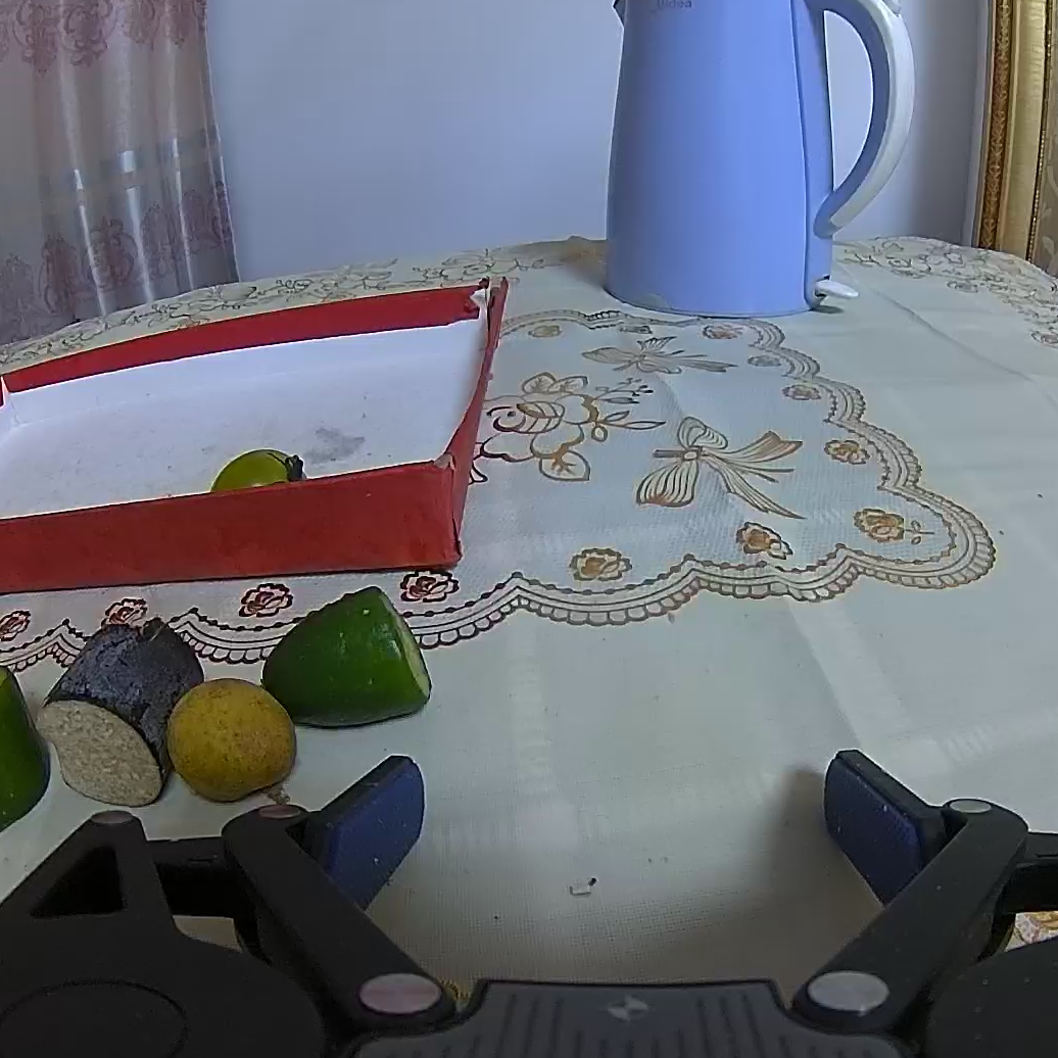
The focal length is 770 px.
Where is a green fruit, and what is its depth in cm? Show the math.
Location: (351, 664)
Opposite edges: (314, 611), (369, 722)
Size in pixels = √((369 - 314)² + (722 - 611)²) = 124 px
Actual size ≈ 2.8 cm
Distance from the camera = focal length · actual size / size in pixels = 770 · 2.8 / 124 = 17.4 cm
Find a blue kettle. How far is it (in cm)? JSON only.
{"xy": [725, 198], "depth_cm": 40.1}
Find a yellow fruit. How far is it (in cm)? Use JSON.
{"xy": [232, 742], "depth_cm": 14.2}
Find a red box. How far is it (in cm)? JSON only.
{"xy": [379, 517], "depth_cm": 20.9}
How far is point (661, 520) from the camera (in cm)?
24.5
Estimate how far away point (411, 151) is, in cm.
98.8
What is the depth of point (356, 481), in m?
0.199
